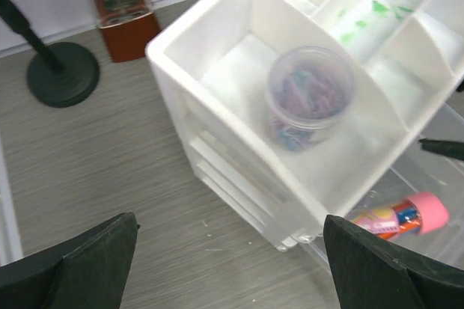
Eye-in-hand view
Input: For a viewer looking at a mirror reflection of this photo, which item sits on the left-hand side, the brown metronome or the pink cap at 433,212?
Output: the pink cap
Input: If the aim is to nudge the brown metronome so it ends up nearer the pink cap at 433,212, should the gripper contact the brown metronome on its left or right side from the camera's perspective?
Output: left
